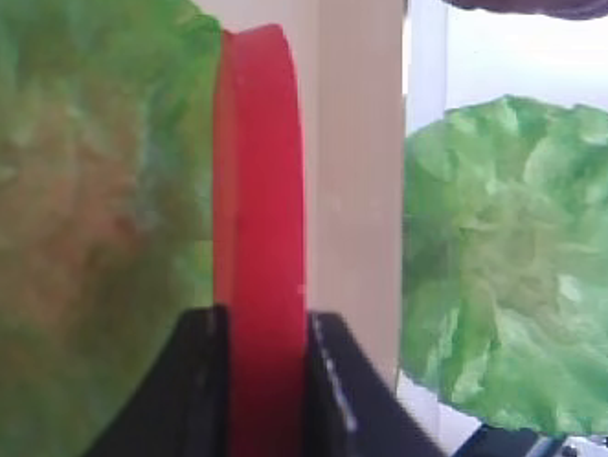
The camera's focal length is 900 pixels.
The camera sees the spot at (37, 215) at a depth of 15 cm.
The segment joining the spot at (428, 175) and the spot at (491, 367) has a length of 7 cm.
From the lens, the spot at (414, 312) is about 33 cm away.
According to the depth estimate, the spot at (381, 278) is 28 cm from the camera.
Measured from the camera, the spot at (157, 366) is 10 cm away.
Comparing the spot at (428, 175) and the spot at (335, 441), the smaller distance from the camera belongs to the spot at (335, 441).
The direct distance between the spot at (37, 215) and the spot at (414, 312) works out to 20 cm.
